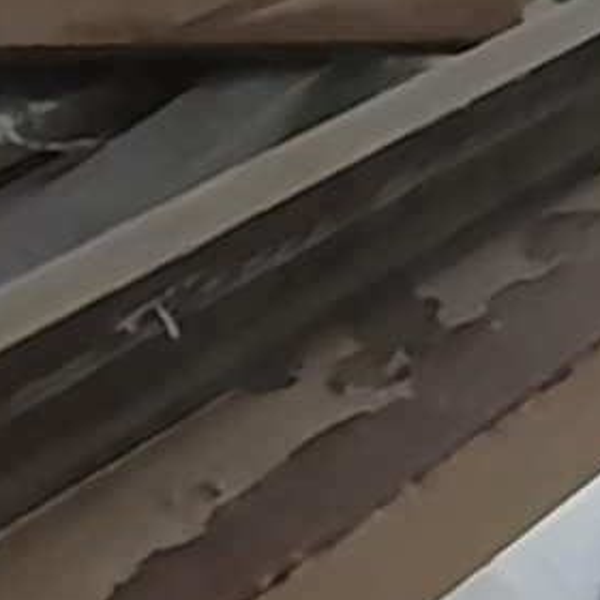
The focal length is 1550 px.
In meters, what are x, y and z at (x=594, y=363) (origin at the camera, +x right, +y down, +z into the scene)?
(0.105, 0.022, 0.570)

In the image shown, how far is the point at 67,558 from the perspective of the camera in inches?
19.12

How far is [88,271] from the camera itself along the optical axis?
1.349 feet

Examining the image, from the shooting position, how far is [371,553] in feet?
1.622

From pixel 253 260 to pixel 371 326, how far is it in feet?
0.409

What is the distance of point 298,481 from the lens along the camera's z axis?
514 millimetres

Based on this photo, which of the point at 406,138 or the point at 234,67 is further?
the point at 234,67

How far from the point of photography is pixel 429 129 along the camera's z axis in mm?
508

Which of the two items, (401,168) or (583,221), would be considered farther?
(583,221)

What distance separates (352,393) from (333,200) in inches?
3.48

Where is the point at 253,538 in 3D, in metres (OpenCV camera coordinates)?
(-0.015, 0.074, 0.491)

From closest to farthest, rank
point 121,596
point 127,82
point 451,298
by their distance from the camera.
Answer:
1. point 121,596
2. point 451,298
3. point 127,82

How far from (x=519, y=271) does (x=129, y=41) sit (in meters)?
0.201

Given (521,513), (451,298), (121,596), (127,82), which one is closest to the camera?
(121,596)

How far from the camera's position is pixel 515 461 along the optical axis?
528 millimetres

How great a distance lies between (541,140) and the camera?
0.610 m

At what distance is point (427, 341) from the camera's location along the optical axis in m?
0.575

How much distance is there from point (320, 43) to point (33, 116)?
0.130 metres

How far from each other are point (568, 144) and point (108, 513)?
9.61 inches

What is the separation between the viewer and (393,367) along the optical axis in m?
0.557

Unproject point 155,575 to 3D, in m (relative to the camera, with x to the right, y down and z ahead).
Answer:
(-0.044, 0.084, 0.478)

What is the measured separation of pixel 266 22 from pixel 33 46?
4.19 inches
